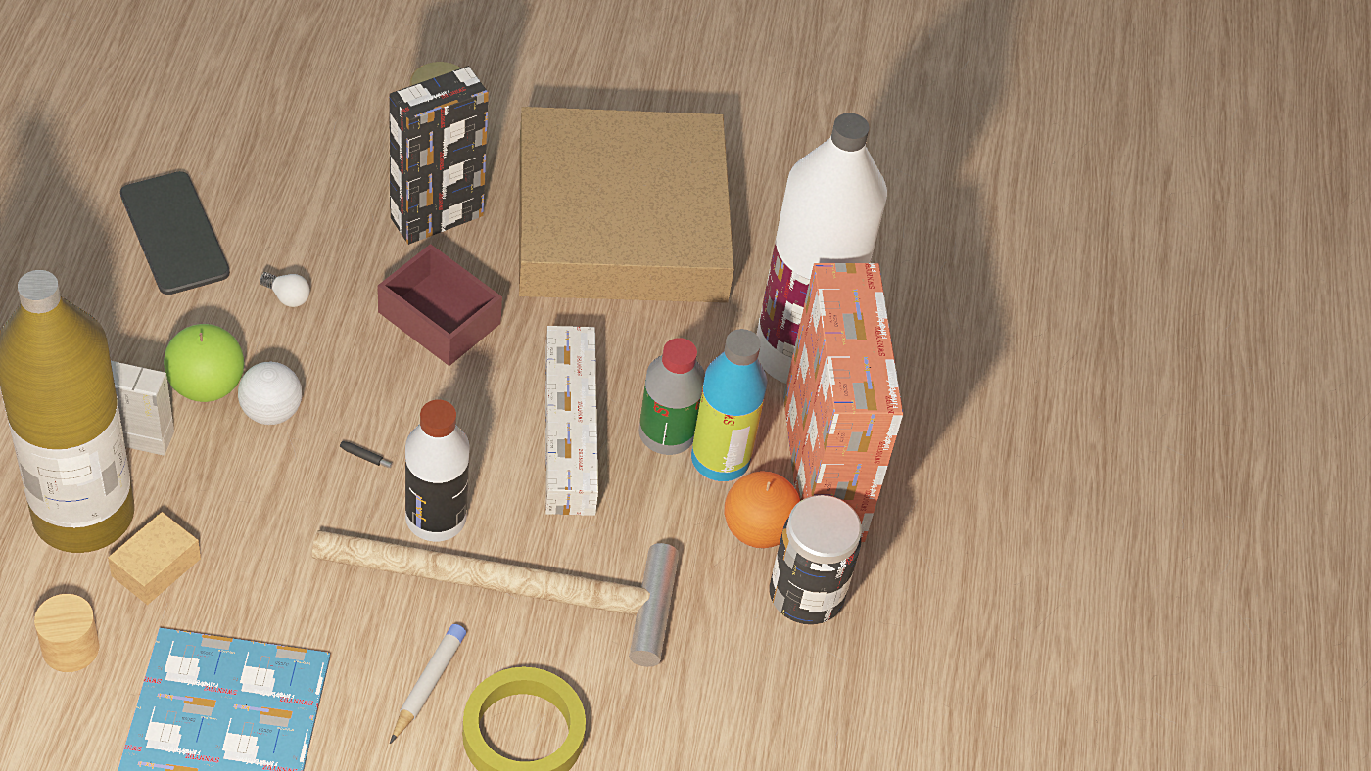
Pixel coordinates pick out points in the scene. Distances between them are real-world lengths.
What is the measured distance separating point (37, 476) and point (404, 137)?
1.518 ft

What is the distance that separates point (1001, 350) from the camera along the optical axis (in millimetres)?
2196

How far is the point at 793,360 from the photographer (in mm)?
2079

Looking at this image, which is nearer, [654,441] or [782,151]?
[654,441]

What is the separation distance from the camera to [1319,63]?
2484 millimetres

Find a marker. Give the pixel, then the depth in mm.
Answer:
(429, 678), 1904 mm

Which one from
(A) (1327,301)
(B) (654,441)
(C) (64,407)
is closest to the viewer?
(C) (64,407)

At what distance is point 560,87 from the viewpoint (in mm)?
2348

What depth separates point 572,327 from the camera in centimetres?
211.2

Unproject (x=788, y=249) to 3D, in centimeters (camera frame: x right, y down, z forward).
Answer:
(9.1, -12.1, 201.4)

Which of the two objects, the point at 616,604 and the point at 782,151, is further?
the point at 782,151

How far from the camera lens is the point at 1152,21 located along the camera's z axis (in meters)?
2.497

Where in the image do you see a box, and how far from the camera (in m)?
(843, 388), 1.898 m

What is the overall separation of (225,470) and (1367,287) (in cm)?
114.2

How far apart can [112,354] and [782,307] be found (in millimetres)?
616

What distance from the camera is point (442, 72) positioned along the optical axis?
7.188ft

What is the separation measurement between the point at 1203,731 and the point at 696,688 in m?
0.440

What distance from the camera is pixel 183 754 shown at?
6.053ft

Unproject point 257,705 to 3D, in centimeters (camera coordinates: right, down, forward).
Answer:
(-35.3, 26.5, 187.8)
